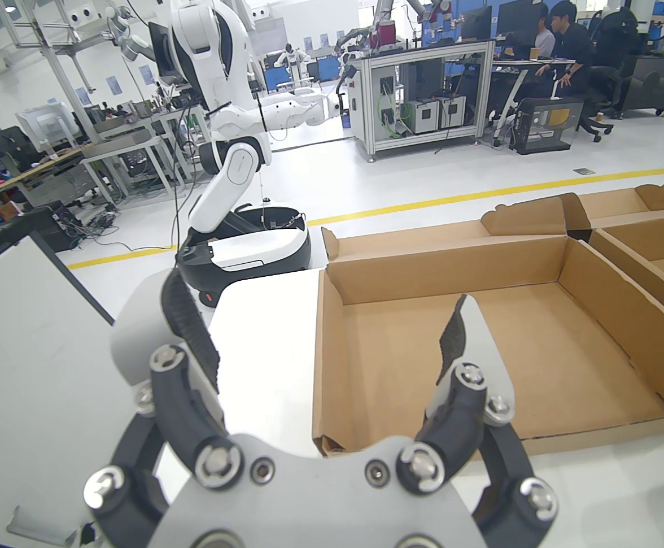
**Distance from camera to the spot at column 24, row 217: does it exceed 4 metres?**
No

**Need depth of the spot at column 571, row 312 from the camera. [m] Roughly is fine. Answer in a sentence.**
From where the picture was taken, the spot at column 571, row 312 is about 0.3 metres away.

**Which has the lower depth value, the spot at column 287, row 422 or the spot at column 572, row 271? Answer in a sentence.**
Of the spot at column 287, row 422 and the spot at column 572, row 271, nearest the camera position is the spot at column 287, row 422.

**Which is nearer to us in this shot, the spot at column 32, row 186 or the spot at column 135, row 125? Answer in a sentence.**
Between the spot at column 32, row 186 and the spot at column 135, row 125, the one more in the foreground is the spot at column 32, row 186.

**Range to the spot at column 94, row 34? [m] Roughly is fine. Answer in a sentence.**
In this image, the depth of the spot at column 94, row 34 is roughly 3.0 metres.

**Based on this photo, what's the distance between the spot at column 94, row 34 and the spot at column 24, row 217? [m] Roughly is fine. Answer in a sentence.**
As the crow flies, the spot at column 94, row 34 to the spot at column 24, row 217 is 2.6 metres.

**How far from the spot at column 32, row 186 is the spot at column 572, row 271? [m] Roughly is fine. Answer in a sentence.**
The distance separating the spot at column 572, row 271 and the spot at column 32, row 186 is roughly 4.2 metres.

